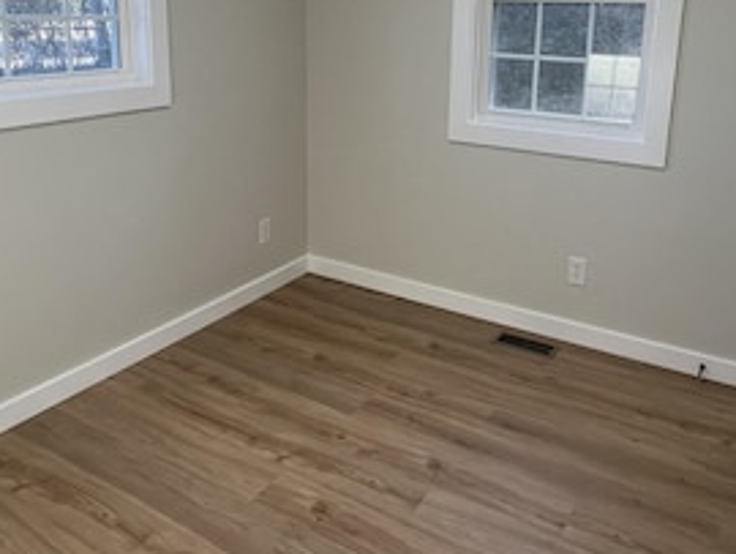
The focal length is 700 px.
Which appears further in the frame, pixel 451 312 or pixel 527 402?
pixel 451 312

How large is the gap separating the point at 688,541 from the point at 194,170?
2.23 metres

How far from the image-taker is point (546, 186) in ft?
9.91

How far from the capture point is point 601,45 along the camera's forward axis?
277 cm

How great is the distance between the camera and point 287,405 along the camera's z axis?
8.92ft

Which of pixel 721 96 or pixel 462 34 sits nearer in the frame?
pixel 721 96

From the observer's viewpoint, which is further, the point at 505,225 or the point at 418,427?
the point at 505,225

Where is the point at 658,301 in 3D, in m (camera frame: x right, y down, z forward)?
(1.20, 0.07, 2.91)

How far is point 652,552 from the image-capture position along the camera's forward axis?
2076 millimetres

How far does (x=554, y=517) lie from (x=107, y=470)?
1.38m

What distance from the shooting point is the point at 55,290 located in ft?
8.52

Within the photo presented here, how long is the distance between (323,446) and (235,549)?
0.50m

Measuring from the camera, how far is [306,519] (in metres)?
2.18

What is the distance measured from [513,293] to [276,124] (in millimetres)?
1404

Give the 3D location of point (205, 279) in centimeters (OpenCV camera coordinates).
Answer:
(-74, -2, 325)

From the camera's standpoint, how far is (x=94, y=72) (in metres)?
2.56

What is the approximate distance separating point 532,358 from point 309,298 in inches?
45.6

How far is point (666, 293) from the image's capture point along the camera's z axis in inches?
114

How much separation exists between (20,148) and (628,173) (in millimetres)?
2285

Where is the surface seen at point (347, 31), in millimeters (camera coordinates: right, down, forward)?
(-97, -1222, 3277)

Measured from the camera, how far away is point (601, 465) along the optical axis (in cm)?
242
